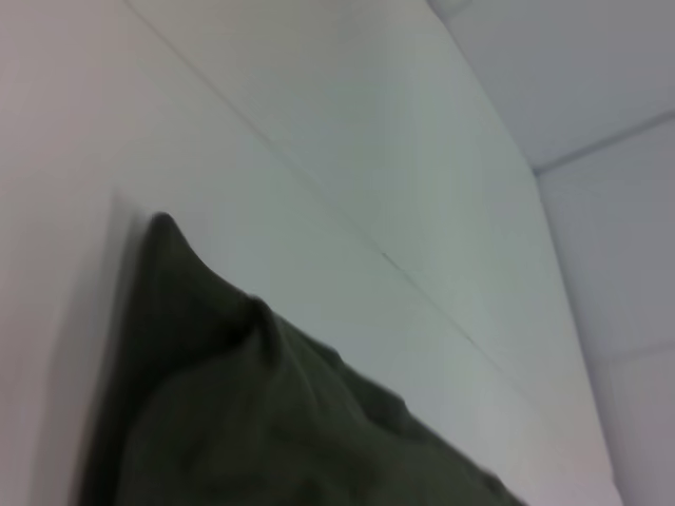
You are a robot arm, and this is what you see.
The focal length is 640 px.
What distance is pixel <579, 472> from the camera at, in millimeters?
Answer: Approximately 728 mm
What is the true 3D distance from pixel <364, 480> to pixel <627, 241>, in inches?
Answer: Approximately 34.4 in
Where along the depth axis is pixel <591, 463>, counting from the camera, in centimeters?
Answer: Approximately 79.4 cm
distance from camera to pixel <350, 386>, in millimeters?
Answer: Approximately 359 mm
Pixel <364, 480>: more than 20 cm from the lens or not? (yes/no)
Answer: Yes
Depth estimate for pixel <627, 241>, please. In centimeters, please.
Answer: Approximately 105.7 cm
